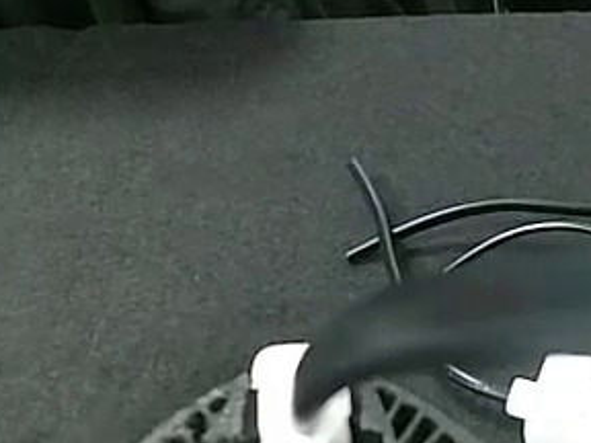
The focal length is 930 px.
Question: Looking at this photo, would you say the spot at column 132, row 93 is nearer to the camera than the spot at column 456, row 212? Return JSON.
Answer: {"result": false}

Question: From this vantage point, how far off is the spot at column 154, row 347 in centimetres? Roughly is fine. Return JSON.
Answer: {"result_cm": 32}

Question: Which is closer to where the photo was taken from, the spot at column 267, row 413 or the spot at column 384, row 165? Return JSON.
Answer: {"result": "spot at column 267, row 413"}

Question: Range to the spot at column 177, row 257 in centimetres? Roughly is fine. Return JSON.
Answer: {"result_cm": 36}

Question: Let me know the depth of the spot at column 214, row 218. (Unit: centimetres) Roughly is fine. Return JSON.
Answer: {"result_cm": 37}

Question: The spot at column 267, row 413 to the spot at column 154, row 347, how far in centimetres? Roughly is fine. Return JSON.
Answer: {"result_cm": 21}

